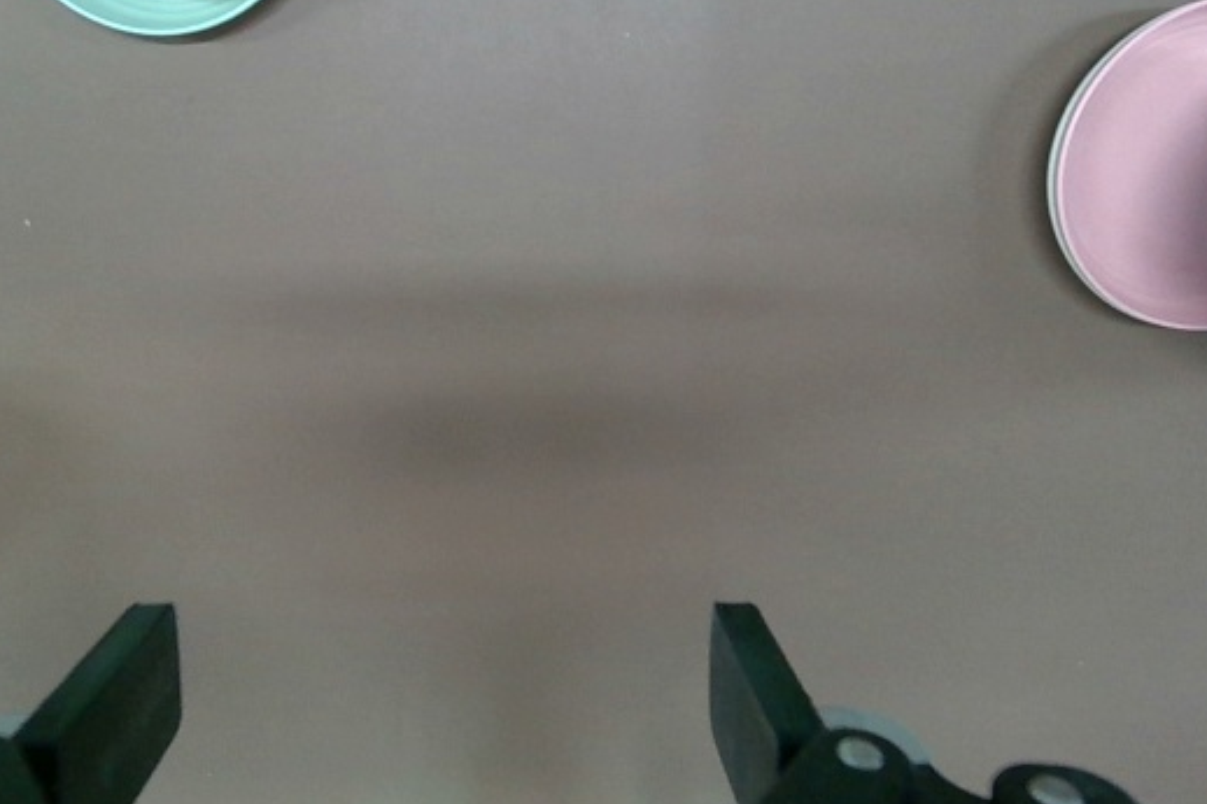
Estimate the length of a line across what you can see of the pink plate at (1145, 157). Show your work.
Actual size ≈ 17.4 cm
Opposite edges: (1145, 26), (1145, 320)
Apparent size = 320 − 26 = 294 px
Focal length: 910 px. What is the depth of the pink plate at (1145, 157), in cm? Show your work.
Depth = focal length × actual size / apparent size = 910 × 17.4 / 294 = 53.9 cm
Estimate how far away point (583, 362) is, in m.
0.59
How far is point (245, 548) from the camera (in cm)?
62.8
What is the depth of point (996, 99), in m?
0.55
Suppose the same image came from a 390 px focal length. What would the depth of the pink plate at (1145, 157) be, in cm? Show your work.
Depth = focal length × actual size / apparent size = 390 × 17.4 / 294 = 23.1 cm
